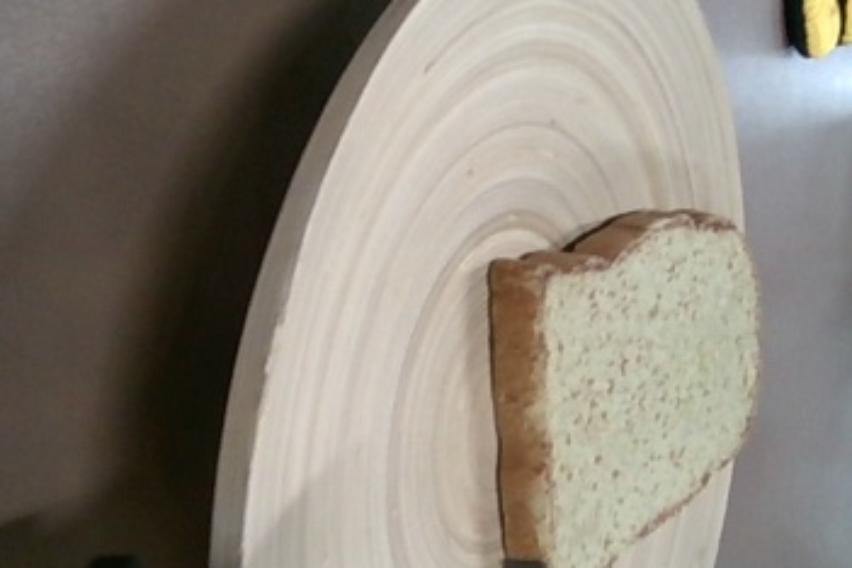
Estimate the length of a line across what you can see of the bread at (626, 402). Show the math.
True size ≈ 11.4 cm
Edge pixels: (620, 217), (632, 542)
Size in the image = √((632 − 620)² + (542 − 217)²) = 325 px
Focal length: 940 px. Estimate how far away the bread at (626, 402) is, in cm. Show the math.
Distance = focal length × true size / size in the image = 940 × 11.4 / 325 = 33.0 cm
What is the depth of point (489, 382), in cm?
29.1
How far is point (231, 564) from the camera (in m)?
0.161
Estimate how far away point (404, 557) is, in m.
0.257
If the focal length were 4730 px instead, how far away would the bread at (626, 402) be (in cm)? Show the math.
Distance = focal length × true size / size in the image = 4730 × 11.4 / 325 = 165.9 cm
